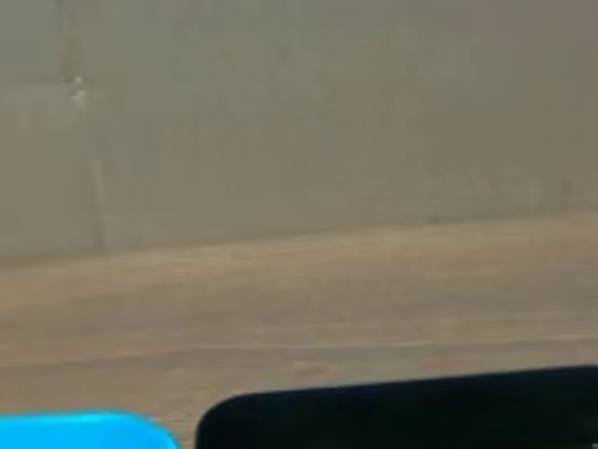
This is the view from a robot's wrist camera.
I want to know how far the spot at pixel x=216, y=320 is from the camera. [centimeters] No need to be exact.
53 centimeters
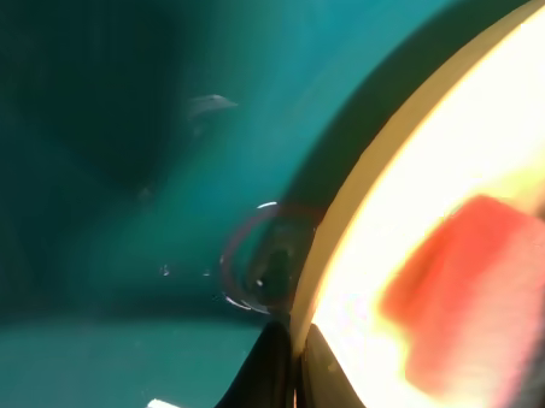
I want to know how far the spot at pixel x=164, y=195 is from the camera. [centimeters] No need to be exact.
8 centimeters
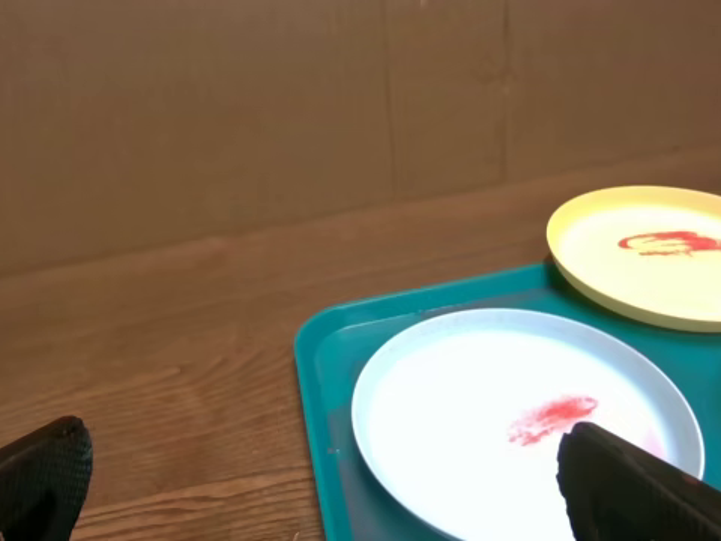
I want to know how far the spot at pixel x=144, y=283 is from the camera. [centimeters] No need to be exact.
51 centimeters
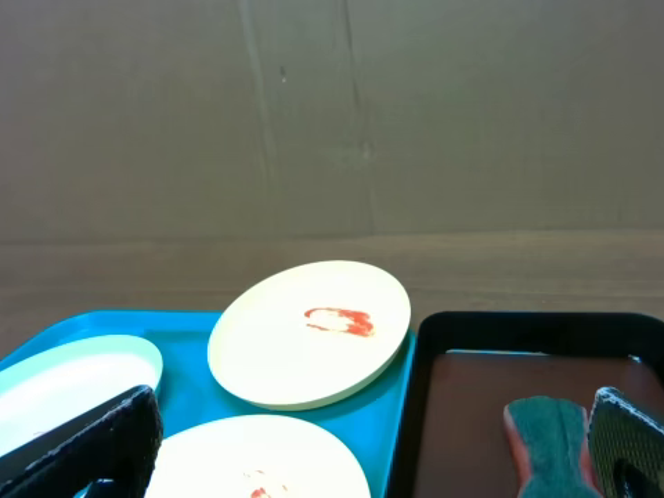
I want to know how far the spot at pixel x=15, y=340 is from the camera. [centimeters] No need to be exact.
55 centimeters
